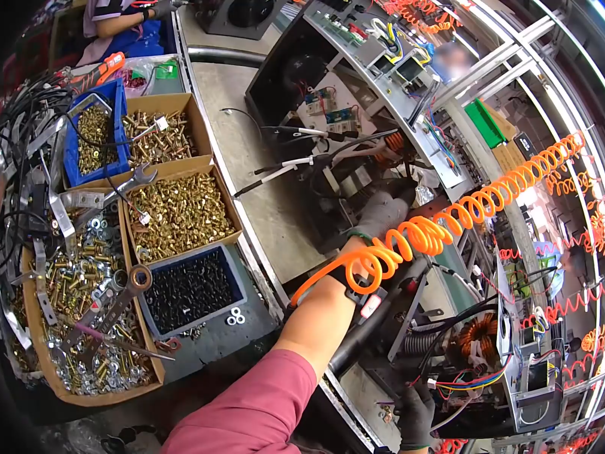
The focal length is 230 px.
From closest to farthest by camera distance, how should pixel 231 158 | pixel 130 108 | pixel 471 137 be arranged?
pixel 130 108
pixel 231 158
pixel 471 137

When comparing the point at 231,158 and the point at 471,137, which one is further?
the point at 471,137

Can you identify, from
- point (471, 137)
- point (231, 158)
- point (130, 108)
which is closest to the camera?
point (130, 108)

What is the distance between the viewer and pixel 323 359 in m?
0.269

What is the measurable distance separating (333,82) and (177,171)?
37.2 centimetres

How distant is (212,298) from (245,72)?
68.9 cm

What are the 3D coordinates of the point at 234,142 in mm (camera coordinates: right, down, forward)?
(-159, -195, 500)

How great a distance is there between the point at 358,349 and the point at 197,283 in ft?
1.189

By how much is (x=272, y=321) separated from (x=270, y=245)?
0.147 meters

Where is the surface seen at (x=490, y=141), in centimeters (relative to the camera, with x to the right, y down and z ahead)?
(62.2, -29.1, 54.7)

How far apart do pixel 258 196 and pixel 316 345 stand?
1.037ft

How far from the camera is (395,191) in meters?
0.343

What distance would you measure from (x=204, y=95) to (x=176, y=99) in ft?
0.569

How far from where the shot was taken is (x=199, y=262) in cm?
30.5

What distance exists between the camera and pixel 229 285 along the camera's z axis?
315 millimetres

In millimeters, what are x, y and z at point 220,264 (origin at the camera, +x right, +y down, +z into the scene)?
(-118, 54, 318)

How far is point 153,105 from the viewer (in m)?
0.335

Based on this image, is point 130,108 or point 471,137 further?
point 471,137

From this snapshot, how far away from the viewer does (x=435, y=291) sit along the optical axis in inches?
29.12

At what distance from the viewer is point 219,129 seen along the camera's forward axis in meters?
0.487

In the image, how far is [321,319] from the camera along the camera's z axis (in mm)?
279

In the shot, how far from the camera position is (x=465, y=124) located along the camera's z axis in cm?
57.8
